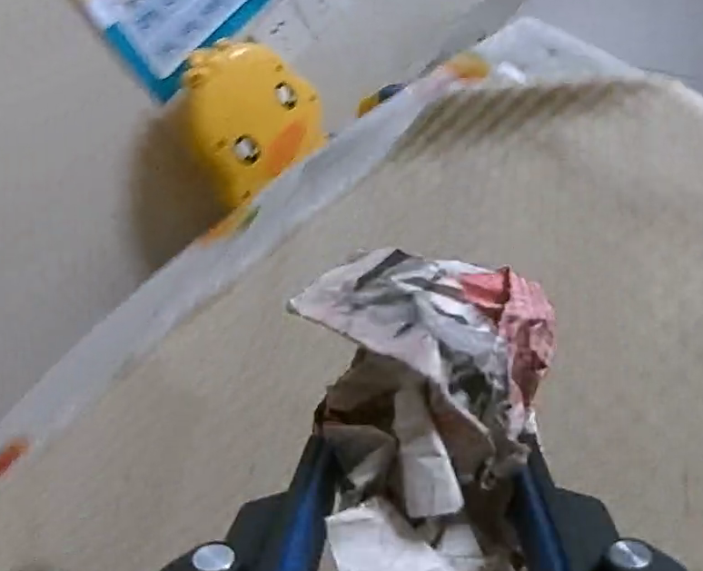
estimated depth of point <650, 394> (cm)	19.0
estimated depth of the paper wad located at <436, 431> (cm)	9.8
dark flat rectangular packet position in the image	dark flat rectangular packet not visible
point <304, 563> distance from viewpoint (cm)	8.1
